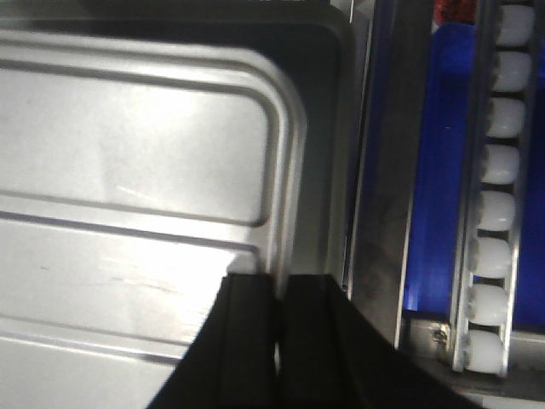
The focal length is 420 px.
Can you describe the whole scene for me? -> The view looks onto a grey panel or tray with raised ridges and a rounded corner. To its right is a metal frame with a row of white rollers over a blue surface. The dark gripper reaches in from the bottom edge, and something red shows near the top.
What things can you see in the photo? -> I can see a ridged grey panel or tray, a metal frame, a row of white rollers, a blue surface, something red and a dark gripper.
What's the camera depth reading for pixel <66, 351>? Answer in cm. Format: JSON -> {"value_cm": 14.4}
Work out how far pixel <477, 210> is from the camera's viewpoint. Answer in cm. Format: JSON -> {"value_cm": 29.6}
Which is the more distant of the roller tracks located at <498, 214> and pixel <71, 348>? Format: JSON -> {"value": "roller tracks located at <498, 214>"}
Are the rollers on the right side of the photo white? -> Yes, the rollers on the right are white.
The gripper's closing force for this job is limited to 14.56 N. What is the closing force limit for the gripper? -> 14.56 N
